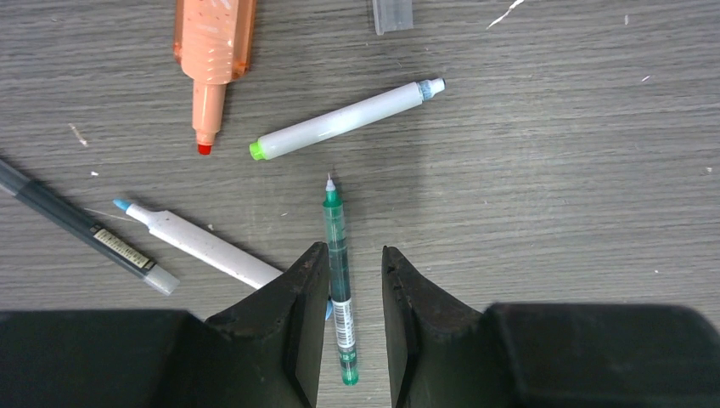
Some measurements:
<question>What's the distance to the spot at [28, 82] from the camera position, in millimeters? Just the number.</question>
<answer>149</answer>
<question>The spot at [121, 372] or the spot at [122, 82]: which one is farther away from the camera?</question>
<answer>spot at [122, 82]</answer>
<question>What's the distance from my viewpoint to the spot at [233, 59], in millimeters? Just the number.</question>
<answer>133</answer>
